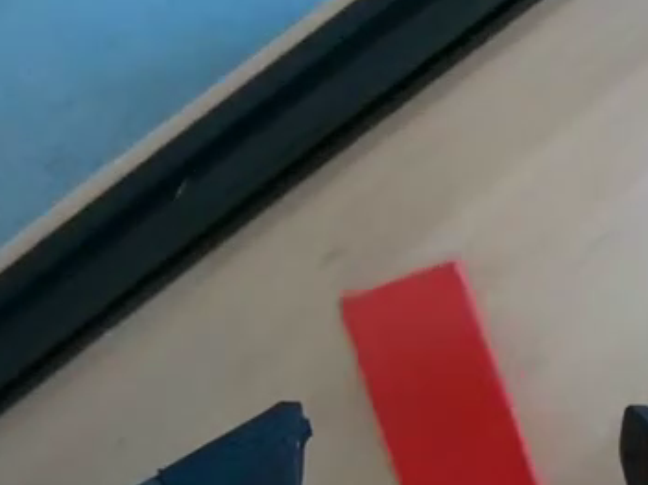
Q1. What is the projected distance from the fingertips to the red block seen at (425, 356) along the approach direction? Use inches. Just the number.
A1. 1.2

